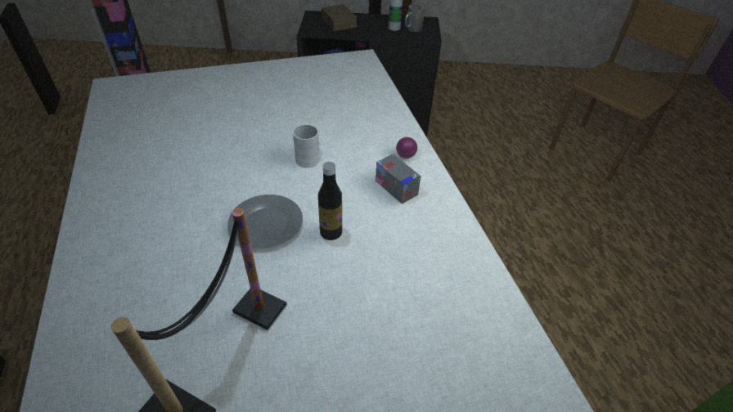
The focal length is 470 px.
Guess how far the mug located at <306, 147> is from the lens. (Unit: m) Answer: about 1.39 meters
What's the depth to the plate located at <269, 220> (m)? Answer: about 1.28 meters
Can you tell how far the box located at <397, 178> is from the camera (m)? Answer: about 1.31 meters
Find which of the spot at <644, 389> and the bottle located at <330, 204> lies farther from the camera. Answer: the spot at <644, 389>
